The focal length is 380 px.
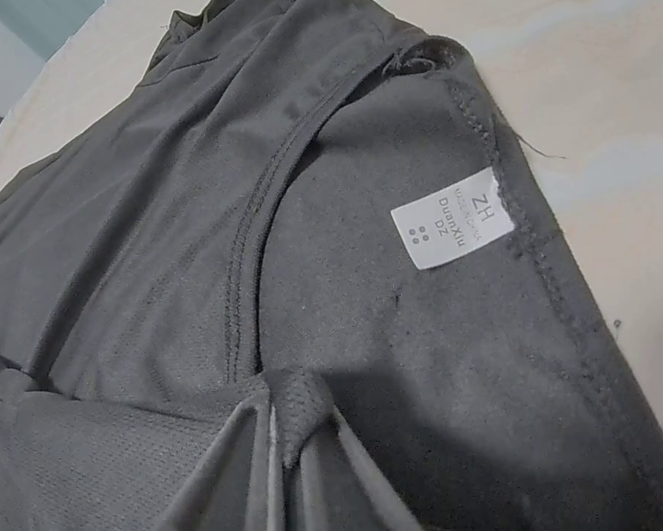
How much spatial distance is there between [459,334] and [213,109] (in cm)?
16.1

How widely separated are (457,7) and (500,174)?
10.3 cm

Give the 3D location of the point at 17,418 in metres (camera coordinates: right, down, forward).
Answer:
(-0.141, 0.078, 0.140)

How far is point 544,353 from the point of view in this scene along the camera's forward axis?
0.087 metres

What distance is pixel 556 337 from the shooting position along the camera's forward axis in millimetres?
86

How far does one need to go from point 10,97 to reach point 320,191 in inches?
92.27

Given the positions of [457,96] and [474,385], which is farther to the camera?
[457,96]

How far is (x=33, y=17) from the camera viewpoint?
4.645ft

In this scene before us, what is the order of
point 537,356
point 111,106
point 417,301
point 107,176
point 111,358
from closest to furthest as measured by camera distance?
1. point 537,356
2. point 417,301
3. point 111,358
4. point 107,176
5. point 111,106

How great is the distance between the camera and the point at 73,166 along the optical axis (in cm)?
23.5

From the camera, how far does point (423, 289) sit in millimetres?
108

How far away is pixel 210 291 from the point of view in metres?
0.136

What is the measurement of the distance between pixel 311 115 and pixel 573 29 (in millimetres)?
109

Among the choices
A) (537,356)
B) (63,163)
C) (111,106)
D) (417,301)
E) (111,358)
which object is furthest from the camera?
(111,106)

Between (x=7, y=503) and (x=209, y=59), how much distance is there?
0.870 ft

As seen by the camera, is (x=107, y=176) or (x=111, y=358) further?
(x=107, y=176)

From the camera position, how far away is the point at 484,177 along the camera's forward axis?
0.110 m

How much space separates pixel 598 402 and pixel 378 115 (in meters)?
0.109

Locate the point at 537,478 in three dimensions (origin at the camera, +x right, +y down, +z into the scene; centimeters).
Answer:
(4.6, 4.8, 7.8)

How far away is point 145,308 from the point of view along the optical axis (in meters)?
0.146

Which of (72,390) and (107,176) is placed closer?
(72,390)

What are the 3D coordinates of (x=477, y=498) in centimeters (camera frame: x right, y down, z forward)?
(3.5, 5.5, 8.3)

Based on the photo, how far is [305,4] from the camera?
17.6 centimetres
